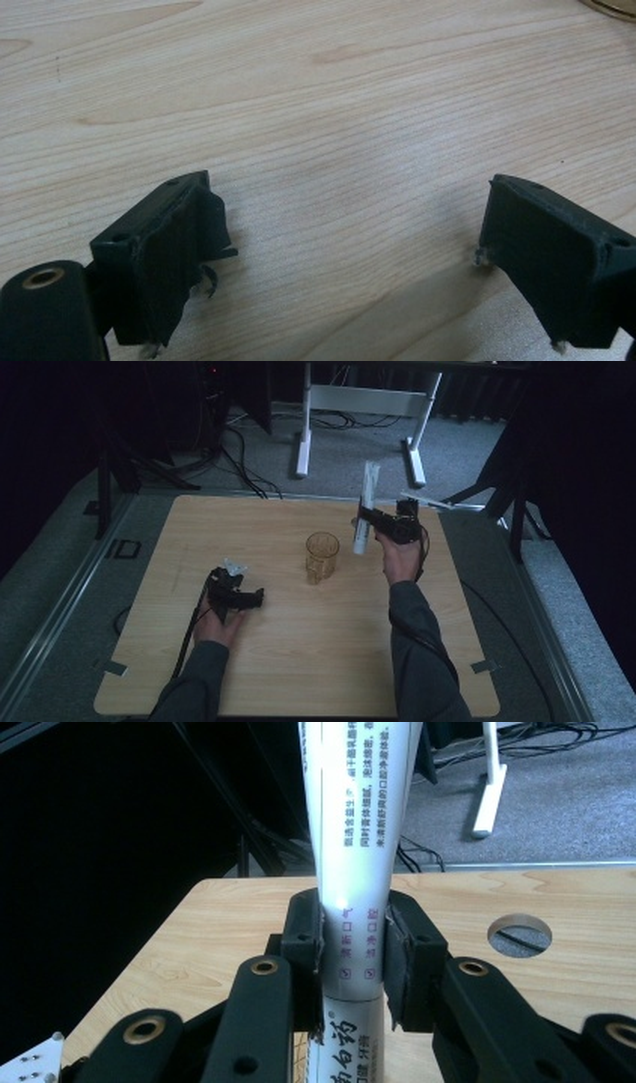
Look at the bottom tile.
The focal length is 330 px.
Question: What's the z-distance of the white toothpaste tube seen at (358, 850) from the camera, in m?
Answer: 0.083

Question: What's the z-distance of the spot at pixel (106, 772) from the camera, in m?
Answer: 1.014

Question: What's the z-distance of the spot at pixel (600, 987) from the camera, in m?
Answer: 0.239

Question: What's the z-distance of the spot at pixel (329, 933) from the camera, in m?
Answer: 0.090

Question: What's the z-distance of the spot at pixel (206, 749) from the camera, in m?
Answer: 1.254

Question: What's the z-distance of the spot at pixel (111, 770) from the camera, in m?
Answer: 1.025

